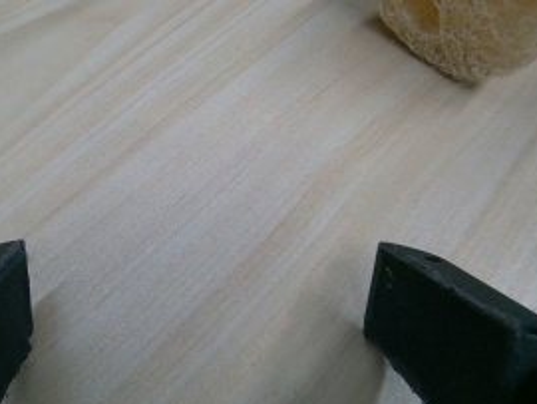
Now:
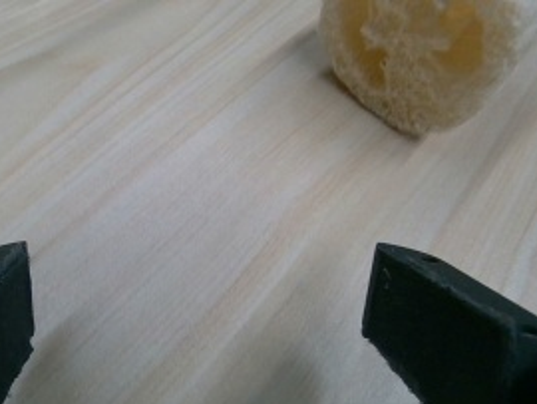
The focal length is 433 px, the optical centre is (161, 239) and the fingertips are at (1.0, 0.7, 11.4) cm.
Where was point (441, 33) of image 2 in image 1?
out of view
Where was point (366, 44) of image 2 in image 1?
out of view
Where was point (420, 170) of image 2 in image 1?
[477, 119]
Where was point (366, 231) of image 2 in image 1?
[416, 184]
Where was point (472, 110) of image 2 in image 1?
out of view
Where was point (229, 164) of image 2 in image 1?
[264, 114]
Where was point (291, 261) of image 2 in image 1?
[331, 215]
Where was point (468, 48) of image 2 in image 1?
out of view
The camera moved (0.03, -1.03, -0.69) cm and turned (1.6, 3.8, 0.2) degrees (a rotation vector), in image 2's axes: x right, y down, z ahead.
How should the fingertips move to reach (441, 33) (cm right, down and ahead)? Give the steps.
In image 1: out of view, so can't triangulate
Depth ≈ 12.3 cm
Right of the camera = (x - centre x) * depth / focal length = (441 - 161) * 12.3 / 433 = 8.0 cm
Down from the camera = (y - centre y) * depth / focal length = (33 - 239) * 12.3 / 433 = -5.9 cm
From the fingertips = (right, down, depth) - fingertips = (8.0, -5.9, 12.3) - (1.0, 0.7, 11.4) = (7.0, -6.6, 0.9) cm
If I closed now, would that point be between the fingertips? no
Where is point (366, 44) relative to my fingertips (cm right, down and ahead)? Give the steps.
In image 1: out of view, so can't triangulate
Depth ≈ 14.5 cm
Right of the camera ≈ 7.0 cm
Down from the camera ≈ -6.6 cm
From the fingertips = (right, down, depth) - fingertips = (7.0, -6.6, 14.5) - (1.0, 0.7, 11.4) = (6.0, -7.3, 3.1) cm
If I closed now, would that point be between the fingertips? no
